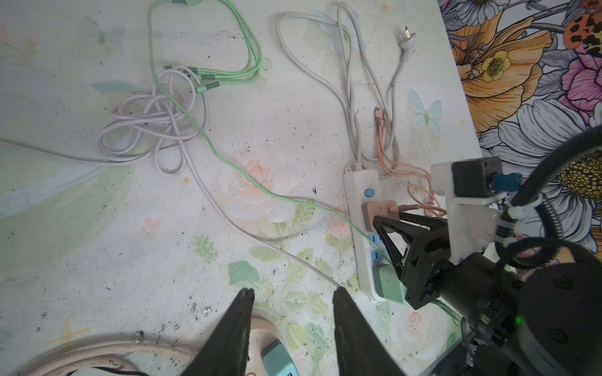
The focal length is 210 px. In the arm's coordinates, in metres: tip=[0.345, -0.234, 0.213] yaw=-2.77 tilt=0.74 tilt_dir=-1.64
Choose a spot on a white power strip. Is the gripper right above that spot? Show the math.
White power strip: pixel (362, 183)
Going straight down, the gripper lands at: (235, 251)
Error right in the image ≈ 0.187 m
Error up in the image ≈ 0.091 m
Image right, in the arm's axes = (cos(yaw), sin(yaw)) = (cos(-2.77), sin(-2.77)) = (-0.932, -0.363)
Image up, in the arm's axes = (-sin(yaw), cos(yaw)) = (0.363, -0.932)
Move = error right × image right + error up × image up = 0.187 × (-0.932, -0.363) + 0.091 × (0.363, -0.932) = (-0.141, -0.153) m
Target = tip + move = (0.345, -0.234) + (-0.141, -0.153) = (0.204, -0.387) m
Length of the move = √((-0.141)² + (-0.153)²) = 0.208 m
Lined up (within 0.02 m)? 0.208 ≥ 0.02, so no
